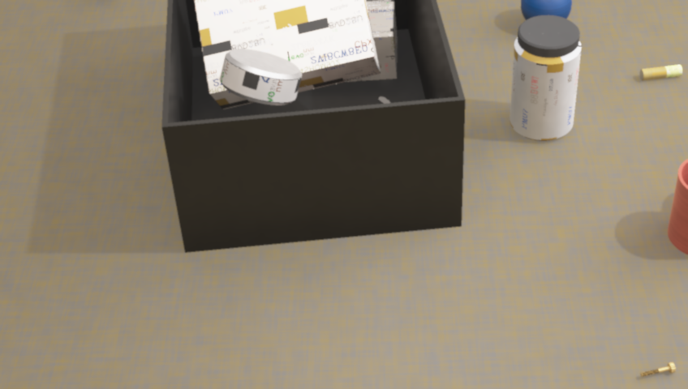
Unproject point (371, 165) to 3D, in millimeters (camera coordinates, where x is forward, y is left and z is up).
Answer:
(1190, -28, 30)

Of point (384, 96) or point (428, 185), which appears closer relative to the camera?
point (428, 185)

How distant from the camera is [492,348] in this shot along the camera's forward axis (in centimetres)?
112.2

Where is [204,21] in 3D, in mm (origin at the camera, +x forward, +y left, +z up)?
(1323, 159, 198)

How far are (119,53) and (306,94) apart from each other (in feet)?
0.91

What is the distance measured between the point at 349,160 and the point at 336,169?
0.059 feet

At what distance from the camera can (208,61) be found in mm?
1311

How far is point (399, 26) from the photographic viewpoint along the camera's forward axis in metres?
1.55

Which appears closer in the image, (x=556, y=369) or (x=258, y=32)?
(x=556, y=369)

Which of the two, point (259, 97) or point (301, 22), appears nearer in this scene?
point (259, 97)

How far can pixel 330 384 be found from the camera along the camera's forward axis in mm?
1098

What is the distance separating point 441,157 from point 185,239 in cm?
28.6

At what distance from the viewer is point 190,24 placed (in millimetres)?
1518

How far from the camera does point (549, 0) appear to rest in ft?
4.90

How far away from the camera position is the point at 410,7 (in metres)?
1.51

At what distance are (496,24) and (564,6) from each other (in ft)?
0.32

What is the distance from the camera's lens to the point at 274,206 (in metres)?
1.21
